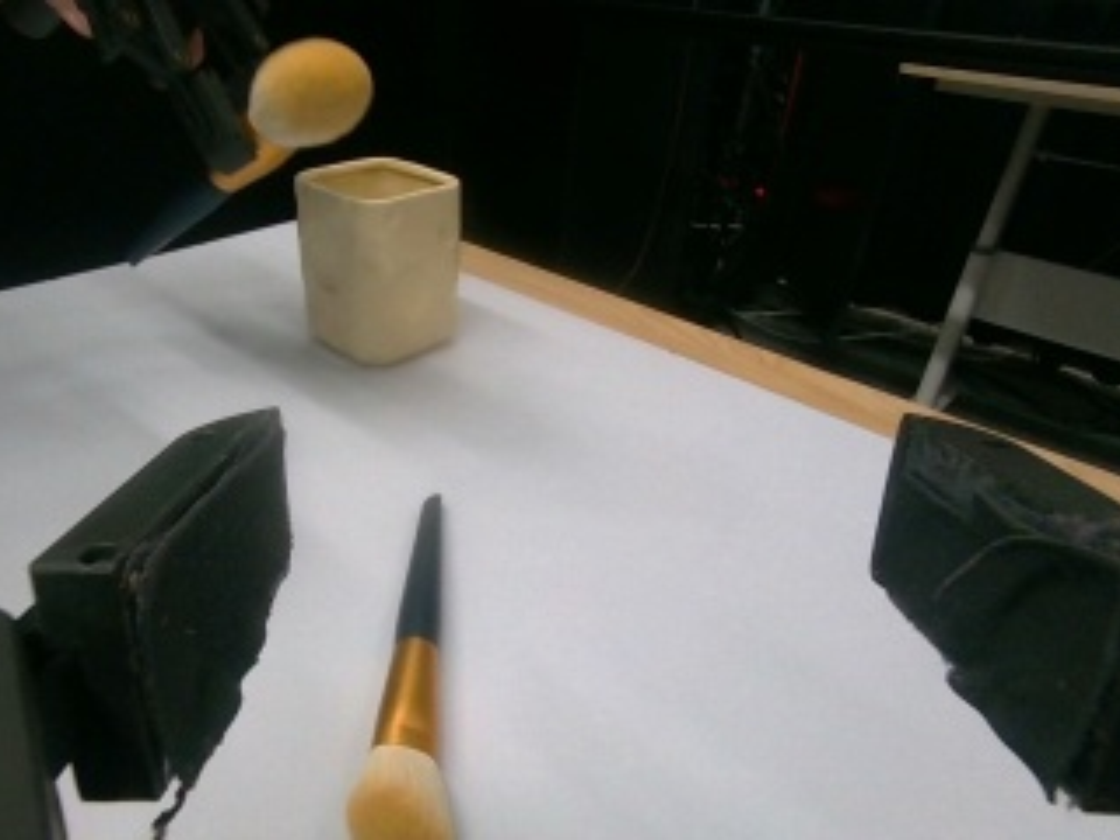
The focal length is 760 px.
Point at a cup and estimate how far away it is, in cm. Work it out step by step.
Location: (411, 215)
Opposite edges: (301, 266), (458, 255)
Size in the image = √((458 − 301)² + (266 − 255)²) = 157 px
Actual size ≈ 9.8 cm
Depth = focal length × actual size / size in the image = 760 × 9.8 / 157 = 47.4 cm
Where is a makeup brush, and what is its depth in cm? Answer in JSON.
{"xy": [397, 803], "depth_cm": 22.1}
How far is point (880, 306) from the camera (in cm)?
203.3
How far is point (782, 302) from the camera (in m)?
2.143
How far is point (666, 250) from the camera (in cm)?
166.3
